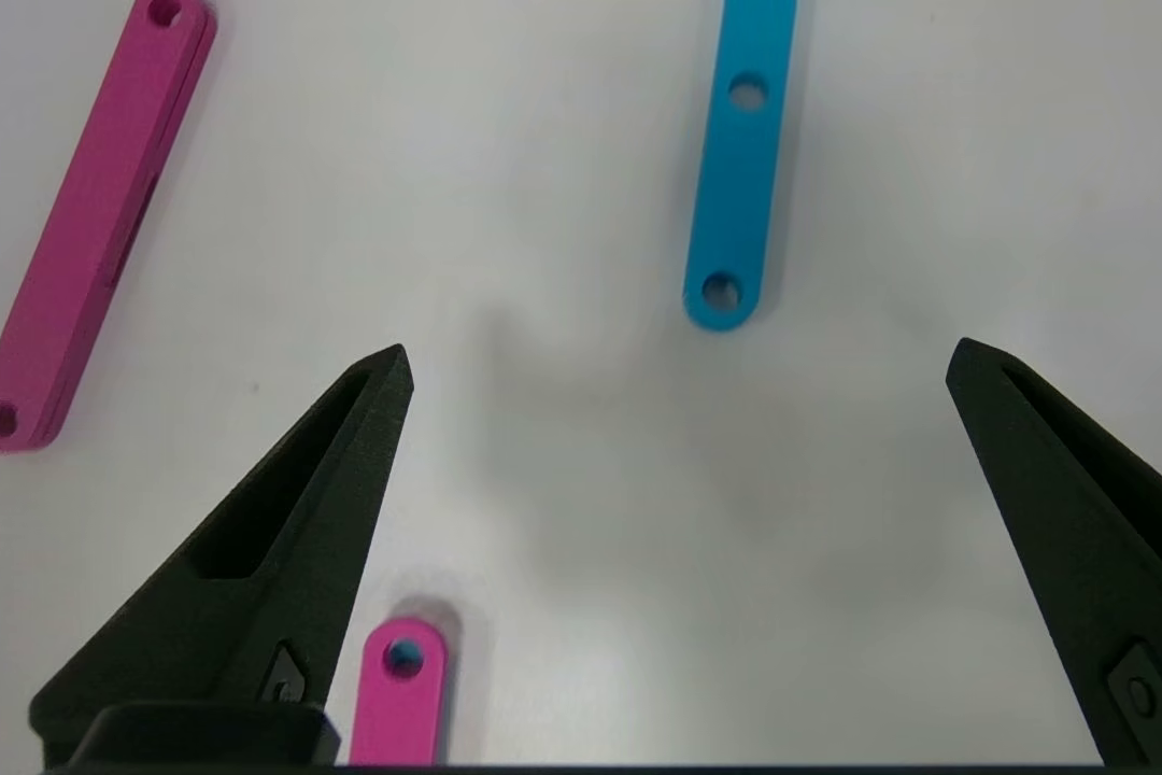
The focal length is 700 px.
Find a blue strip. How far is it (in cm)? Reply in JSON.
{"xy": [740, 163], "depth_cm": 17.0}
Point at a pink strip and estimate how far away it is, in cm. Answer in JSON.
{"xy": [95, 227], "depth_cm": 17.6}
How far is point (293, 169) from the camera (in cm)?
18.4
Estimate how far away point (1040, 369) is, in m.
0.17
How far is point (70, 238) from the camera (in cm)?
17.6
